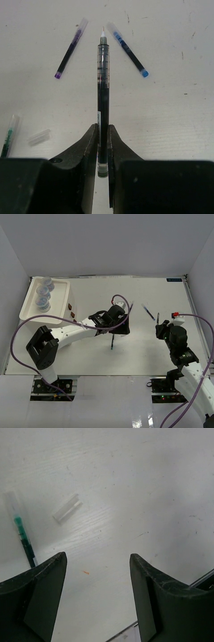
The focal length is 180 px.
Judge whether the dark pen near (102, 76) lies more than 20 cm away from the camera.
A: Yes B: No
B
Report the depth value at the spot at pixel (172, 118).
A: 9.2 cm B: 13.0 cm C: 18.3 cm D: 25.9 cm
D
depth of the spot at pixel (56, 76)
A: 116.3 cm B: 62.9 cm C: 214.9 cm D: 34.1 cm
D
